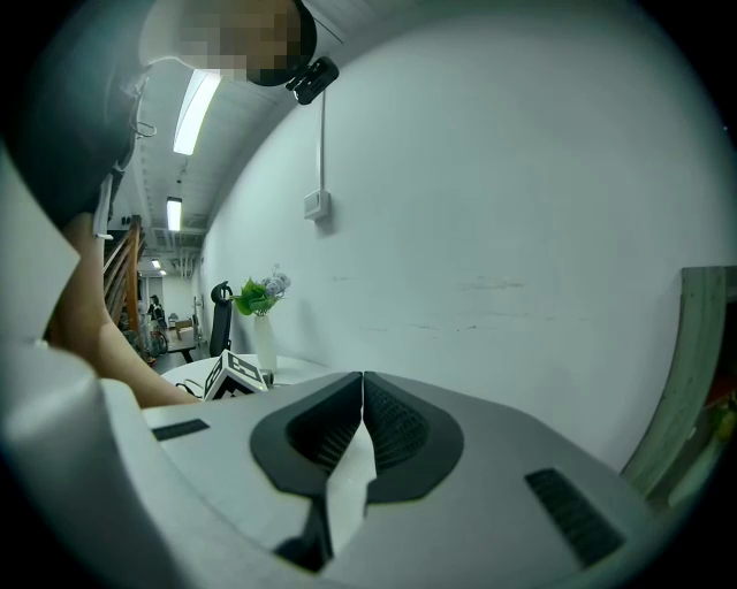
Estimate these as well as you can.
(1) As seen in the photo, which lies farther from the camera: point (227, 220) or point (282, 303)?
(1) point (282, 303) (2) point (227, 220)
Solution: (2) point (227, 220)
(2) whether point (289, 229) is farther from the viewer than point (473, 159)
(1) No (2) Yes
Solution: (2) Yes
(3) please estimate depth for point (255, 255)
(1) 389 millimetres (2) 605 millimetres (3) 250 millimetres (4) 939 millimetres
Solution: (4) 939 millimetres
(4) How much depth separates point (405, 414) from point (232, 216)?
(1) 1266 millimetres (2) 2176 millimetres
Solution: (1) 1266 millimetres
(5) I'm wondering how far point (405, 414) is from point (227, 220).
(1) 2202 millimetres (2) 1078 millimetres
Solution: (1) 2202 millimetres
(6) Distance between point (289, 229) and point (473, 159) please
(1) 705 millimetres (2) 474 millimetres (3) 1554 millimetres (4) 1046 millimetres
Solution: (1) 705 millimetres
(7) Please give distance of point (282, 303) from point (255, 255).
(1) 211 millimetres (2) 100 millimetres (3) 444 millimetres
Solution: (3) 444 millimetres
